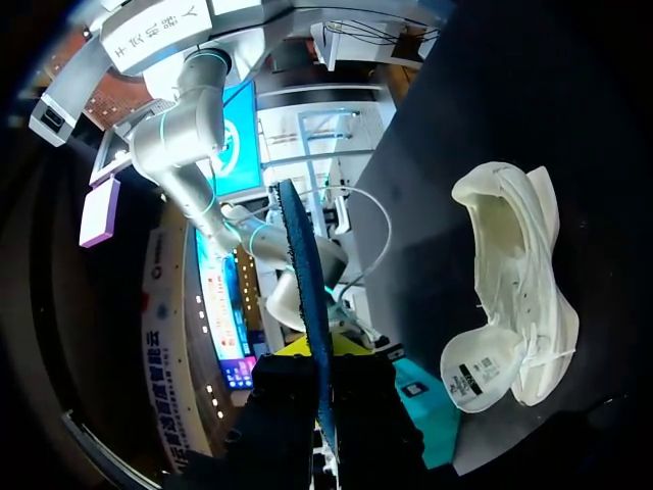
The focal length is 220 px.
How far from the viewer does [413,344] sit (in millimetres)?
548

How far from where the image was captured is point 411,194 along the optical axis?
1.479 feet

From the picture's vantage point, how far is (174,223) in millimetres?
4399

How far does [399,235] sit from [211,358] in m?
6.59

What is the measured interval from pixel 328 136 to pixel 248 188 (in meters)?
2.12

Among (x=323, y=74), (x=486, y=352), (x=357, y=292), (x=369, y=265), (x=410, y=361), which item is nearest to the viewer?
(x=486, y=352)

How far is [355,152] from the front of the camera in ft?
5.13

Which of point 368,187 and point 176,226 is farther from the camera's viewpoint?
point 176,226

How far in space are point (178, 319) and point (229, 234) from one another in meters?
4.95

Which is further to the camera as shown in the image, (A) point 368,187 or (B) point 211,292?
(B) point 211,292

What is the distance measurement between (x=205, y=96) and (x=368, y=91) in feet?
6.56

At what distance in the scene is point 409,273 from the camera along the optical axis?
20.99 inches

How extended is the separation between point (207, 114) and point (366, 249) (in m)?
0.73

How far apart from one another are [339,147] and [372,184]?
298.3cm

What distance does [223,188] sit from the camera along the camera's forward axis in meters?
1.38

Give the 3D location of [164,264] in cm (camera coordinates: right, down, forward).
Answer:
(-387.6, 35.9, 418.4)

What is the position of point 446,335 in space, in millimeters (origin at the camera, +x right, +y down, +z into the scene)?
(261, 183, 385)

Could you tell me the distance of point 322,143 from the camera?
10.599ft

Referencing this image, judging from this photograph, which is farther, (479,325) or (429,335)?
(429,335)

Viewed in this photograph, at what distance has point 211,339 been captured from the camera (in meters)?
5.40

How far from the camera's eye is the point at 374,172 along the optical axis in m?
0.62

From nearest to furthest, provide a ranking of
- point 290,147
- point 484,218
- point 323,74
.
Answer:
1. point 484,218
2. point 323,74
3. point 290,147

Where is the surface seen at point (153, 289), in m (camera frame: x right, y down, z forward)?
(-4.193, 0.963, 4.004)
